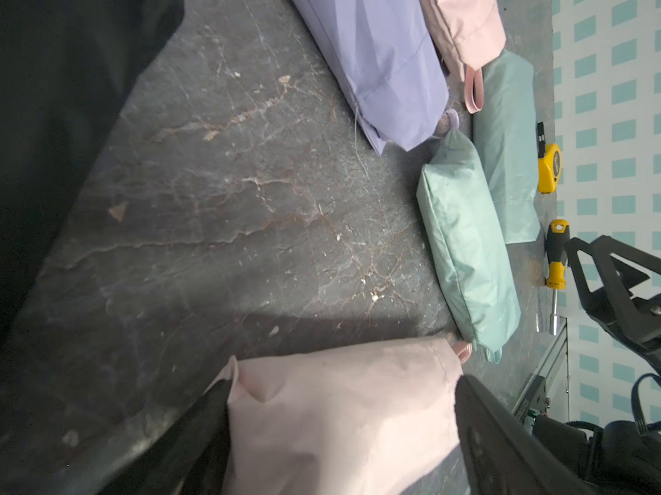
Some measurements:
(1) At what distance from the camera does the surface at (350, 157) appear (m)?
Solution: 0.163 m
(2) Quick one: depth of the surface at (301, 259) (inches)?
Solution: 5.6 in
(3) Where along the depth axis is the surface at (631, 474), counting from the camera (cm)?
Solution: 27.6 cm
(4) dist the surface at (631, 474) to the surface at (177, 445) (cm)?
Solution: 44.0 cm
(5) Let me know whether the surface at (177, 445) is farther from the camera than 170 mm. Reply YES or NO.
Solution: NO
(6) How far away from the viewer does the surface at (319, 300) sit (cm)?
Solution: 15.1 cm
